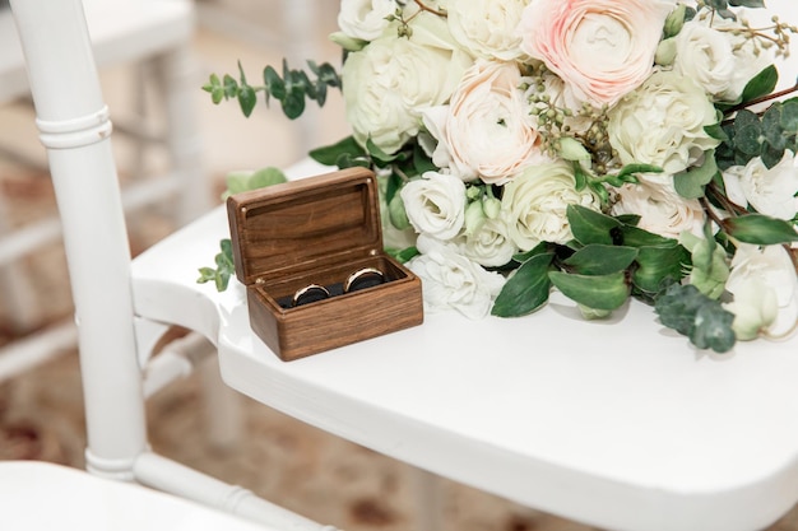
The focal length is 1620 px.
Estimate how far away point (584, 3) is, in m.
0.700
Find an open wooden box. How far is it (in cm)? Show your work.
Location: (321, 257)
Opposite edges: (263, 189), (372, 336)
Apparent size = √((372 − 263)² + (336 − 189)²) = 183 px
Physical size ≈ 8.3 cm
Distance = focal length × physical size / apparent size = 1620 × 8.3 / 183 = 73.5 cm
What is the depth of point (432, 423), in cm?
67.5
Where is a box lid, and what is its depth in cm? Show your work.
Location: (305, 224)
Opposite edges: (233, 243), (377, 204)
Apparent size = √((377 − 233)² + (243 − 204)²) = 149 px
Physical size ≈ 6.8 cm
Distance = focal length × physical size / apparent size = 1620 × 6.8 / 149 = 73.9 cm
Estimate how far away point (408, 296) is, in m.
0.724
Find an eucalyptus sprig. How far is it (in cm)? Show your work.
Location: (277, 88)
Opposite edges: (203, 89), (339, 83)
Apparent size = √((339 − 203)² + (89 − 83)²) = 136 px
Physical size ≈ 6.7 cm
Distance = focal length × physical size / apparent size = 1620 × 6.7 / 136 = 79.8 cm
